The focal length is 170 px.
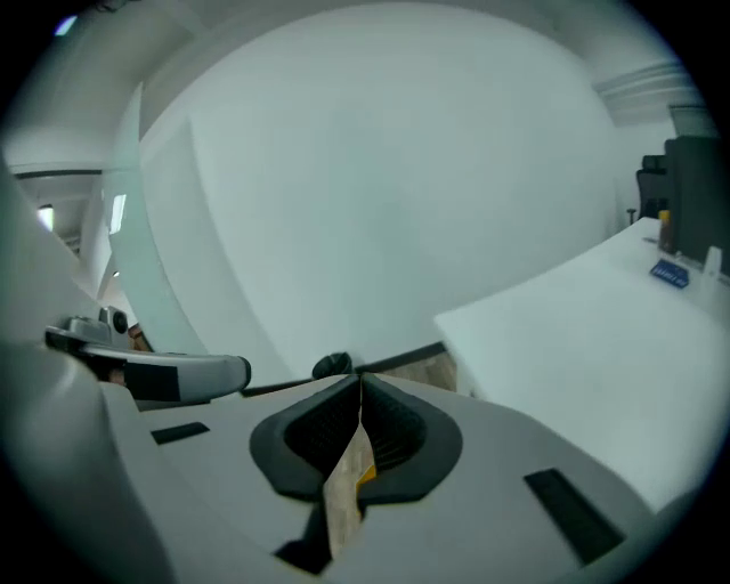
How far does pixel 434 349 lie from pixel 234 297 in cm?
134.6

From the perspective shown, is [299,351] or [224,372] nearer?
[224,372]

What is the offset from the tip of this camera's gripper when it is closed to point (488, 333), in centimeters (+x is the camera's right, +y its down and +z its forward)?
(18.0, 0.9, 9.8)

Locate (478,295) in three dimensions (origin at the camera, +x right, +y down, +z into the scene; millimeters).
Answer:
(726, 45, 976)

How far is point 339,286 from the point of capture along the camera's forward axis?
936mm

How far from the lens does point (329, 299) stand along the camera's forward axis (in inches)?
37.64

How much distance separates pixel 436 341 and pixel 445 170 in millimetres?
1024

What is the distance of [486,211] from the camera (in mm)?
810

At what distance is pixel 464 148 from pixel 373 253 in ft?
2.55

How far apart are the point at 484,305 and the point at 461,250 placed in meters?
0.76

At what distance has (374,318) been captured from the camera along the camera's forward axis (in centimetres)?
100.2

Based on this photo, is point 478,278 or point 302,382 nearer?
point 478,278

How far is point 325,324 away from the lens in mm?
1002

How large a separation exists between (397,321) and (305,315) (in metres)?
0.55

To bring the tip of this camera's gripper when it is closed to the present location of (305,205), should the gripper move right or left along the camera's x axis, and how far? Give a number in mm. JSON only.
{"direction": "left", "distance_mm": 291}

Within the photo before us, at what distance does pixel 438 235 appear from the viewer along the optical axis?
857 mm

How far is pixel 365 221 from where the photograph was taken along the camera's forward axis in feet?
2.73

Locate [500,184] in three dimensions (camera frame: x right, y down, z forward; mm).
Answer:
(789, -608, 752)

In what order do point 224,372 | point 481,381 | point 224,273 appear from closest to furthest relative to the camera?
point 224,372 < point 481,381 < point 224,273

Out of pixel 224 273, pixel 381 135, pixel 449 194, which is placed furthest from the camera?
pixel 224 273

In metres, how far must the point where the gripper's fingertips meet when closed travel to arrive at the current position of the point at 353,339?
0.97

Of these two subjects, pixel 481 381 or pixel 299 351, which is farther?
pixel 299 351

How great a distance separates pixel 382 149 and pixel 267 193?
627mm

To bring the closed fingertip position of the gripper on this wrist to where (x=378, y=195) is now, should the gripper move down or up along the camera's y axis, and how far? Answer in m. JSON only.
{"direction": "up", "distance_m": 0.516}

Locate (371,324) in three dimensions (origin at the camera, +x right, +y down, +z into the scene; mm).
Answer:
(43, 212, 1013)

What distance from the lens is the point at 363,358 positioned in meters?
1.09

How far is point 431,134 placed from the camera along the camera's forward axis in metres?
0.68
